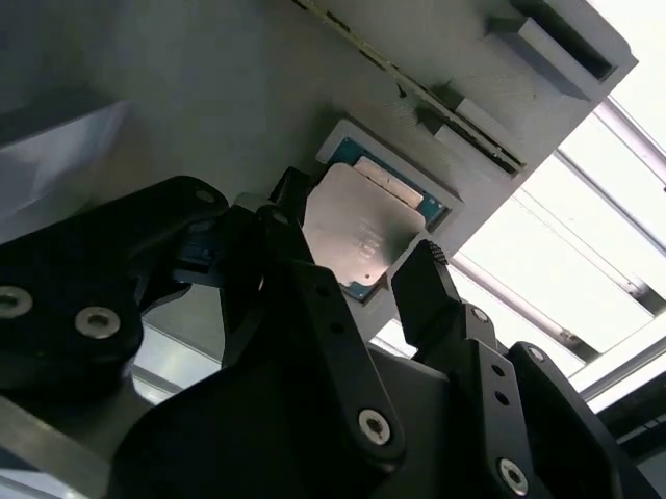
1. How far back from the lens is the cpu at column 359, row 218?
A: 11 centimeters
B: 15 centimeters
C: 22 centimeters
B
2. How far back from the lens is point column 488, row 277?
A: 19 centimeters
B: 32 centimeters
A
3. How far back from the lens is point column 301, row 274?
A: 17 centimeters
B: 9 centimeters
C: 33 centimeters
B
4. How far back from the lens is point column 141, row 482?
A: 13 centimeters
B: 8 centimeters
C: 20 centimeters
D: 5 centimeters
D
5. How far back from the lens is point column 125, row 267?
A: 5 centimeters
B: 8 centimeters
B
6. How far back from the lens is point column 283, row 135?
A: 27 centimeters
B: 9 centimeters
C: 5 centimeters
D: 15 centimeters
D
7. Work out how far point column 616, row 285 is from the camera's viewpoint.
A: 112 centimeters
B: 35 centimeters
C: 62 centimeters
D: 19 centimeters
D
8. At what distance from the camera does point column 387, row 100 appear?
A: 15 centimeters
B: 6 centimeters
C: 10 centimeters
A
